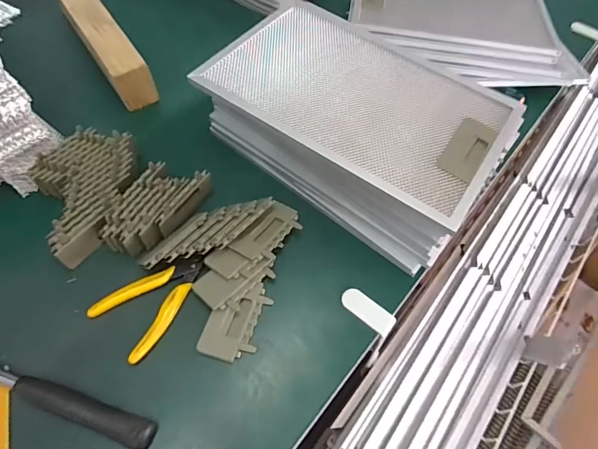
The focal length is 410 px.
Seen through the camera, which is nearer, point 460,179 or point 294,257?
point 460,179

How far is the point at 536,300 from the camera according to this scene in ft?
2.107

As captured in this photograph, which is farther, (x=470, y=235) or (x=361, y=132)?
(x=470, y=235)

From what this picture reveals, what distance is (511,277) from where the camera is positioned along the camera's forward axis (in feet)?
2.075

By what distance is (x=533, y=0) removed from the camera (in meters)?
0.681

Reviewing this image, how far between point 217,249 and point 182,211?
6.8 cm

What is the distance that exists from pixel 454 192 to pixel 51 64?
770mm

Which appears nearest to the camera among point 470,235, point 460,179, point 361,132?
point 460,179

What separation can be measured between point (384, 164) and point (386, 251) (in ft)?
0.367

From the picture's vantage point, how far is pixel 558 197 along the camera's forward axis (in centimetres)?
70.8

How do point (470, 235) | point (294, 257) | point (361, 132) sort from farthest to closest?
point (470, 235) → point (294, 257) → point (361, 132)

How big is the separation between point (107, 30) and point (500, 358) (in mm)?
741

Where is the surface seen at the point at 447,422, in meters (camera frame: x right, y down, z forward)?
(0.200, 0.262, 0.553)

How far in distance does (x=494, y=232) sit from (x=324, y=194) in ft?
1.094

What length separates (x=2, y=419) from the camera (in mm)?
402

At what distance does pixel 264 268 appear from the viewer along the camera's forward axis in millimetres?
464

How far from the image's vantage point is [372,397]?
54.2 cm

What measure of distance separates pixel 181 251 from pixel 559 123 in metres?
0.746

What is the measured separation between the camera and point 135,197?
0.469 meters

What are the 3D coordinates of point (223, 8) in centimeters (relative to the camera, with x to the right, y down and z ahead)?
(-13.9, -40.4, 74.5)

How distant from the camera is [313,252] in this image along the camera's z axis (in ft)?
1.611

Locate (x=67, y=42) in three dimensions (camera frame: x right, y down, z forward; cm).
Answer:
(-43.8, -34.8, 78.8)

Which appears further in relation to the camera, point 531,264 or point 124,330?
point 531,264
